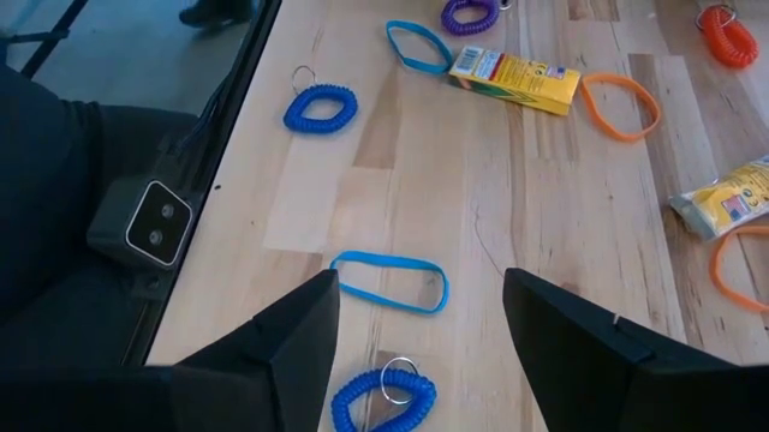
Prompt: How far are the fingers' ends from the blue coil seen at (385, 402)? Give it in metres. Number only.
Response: 0.137

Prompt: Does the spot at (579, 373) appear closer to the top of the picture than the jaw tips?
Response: no

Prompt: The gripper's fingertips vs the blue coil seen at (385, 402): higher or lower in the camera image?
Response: higher

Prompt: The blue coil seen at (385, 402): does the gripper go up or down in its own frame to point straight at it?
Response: down

